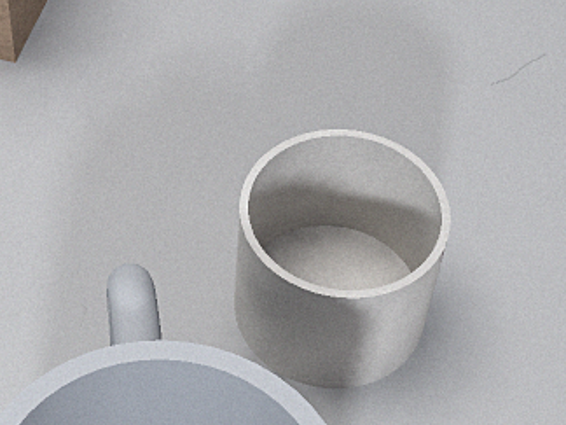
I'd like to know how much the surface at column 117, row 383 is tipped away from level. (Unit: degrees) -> 89 degrees.
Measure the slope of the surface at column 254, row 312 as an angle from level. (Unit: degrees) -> 90 degrees.
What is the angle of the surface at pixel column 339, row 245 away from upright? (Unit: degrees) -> 90 degrees.
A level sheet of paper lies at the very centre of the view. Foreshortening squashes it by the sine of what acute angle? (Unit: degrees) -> 53 degrees.
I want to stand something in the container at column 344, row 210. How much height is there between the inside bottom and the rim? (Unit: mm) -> 36 mm.
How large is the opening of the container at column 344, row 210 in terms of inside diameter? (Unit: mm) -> 44 mm.
